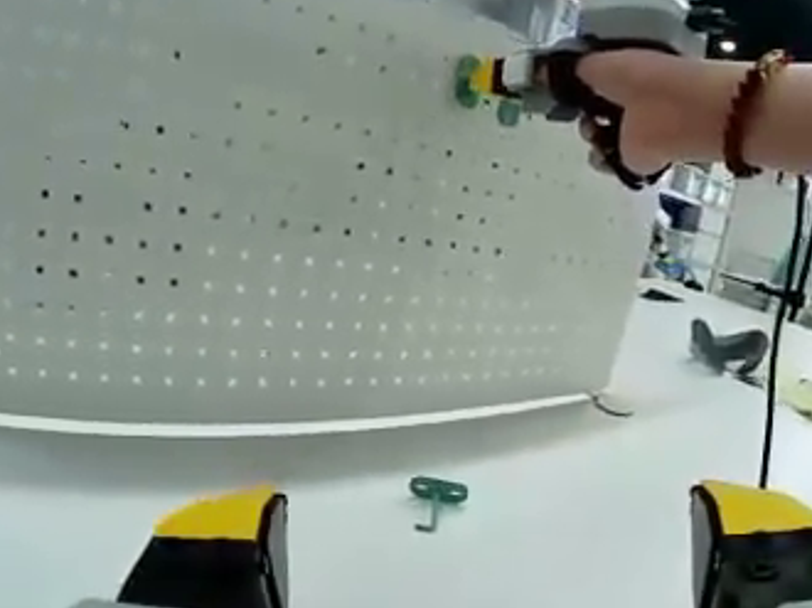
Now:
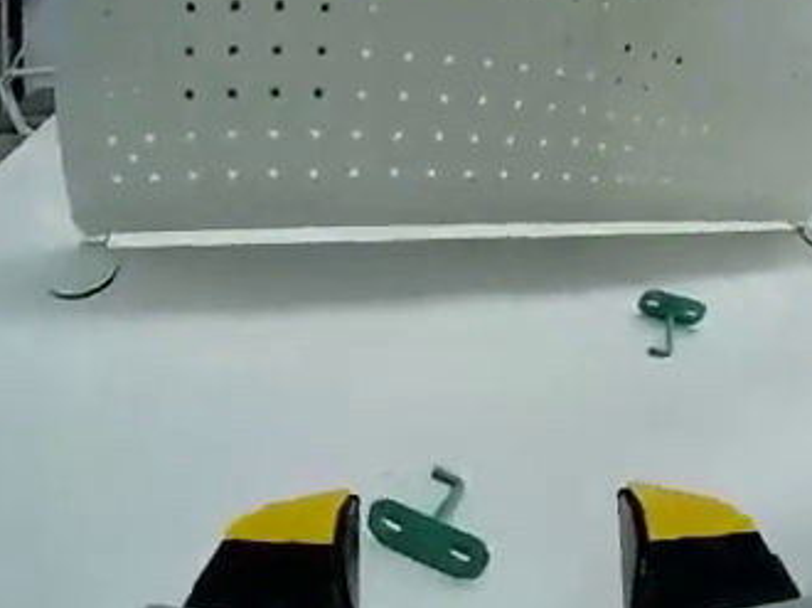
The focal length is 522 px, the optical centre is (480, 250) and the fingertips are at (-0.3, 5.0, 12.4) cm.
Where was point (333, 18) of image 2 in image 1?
[159, 217]
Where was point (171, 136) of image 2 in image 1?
[30, 325]
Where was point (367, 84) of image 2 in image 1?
[184, 289]
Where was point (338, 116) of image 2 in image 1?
[161, 314]
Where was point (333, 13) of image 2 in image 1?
[159, 212]
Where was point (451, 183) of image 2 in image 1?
[254, 381]
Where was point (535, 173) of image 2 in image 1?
[324, 374]
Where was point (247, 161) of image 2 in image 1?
[90, 350]
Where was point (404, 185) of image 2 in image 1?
[216, 381]
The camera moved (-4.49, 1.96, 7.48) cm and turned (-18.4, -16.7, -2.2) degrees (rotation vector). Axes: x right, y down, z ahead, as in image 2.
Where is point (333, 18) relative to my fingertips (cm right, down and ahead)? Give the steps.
Match in image 1: (159, 217)
Lens distortion: too large to triangulate
Depth by eye ≈ 26.4 cm
Right of the camera ≈ -8.3 cm
Down from the camera ≈ -13.0 cm
From the fingertips = (right, down, depth) - fingertips = (-8.3, -13.0, 26.4) - (-0.3, 5.0, 12.4) = (-8.0, -18.0, 14.0) cm
Between the fingers? no
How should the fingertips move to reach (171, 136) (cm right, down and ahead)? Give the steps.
Match in image 1: (30, 325)
Lens distortion: too large to triangulate
Depth by eye ≈ 26.3 cm
Right of the camera ≈ -18.3 cm
Down from the camera ≈ -6.7 cm
From the fingertips = (right, down, depth) - fingertips = (-18.3, -6.7, 26.3) - (-0.3, 5.0, 12.4) = (-18.0, -11.7, 13.9) cm
Between the fingers? no
